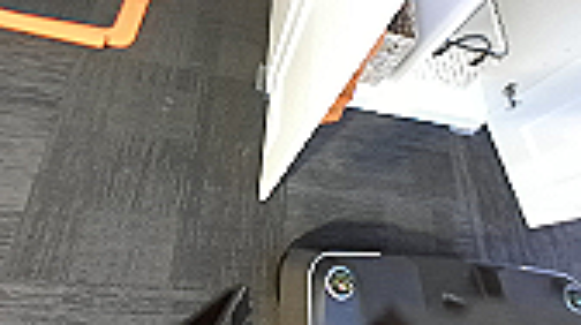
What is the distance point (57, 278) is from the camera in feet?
2.148

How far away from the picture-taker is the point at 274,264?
79.0 centimetres

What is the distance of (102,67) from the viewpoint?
0.860 m

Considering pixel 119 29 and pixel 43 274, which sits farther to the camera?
pixel 119 29

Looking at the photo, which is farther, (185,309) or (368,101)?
(368,101)

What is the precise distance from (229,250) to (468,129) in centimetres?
95.2

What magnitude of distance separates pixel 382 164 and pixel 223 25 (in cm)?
69.3

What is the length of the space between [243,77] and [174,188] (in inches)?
16.19

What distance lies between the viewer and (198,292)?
2.362 ft

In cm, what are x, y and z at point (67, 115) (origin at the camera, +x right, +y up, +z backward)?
(-55.8, 14.1, -78.6)

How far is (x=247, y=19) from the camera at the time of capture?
106.5 cm

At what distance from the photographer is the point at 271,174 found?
0.676 metres

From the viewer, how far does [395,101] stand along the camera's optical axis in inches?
40.62

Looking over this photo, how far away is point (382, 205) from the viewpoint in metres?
0.937

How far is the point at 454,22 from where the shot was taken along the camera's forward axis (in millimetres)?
761

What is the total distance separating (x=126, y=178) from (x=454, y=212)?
974 millimetres

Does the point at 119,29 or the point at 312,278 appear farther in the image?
the point at 119,29

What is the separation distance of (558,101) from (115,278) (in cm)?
125.8

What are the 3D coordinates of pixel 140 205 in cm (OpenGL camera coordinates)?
(-35.6, -8.4, -75.3)

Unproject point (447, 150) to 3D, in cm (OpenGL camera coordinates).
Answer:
(56.8, 7.3, -108.7)

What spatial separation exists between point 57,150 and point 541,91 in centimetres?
135.2
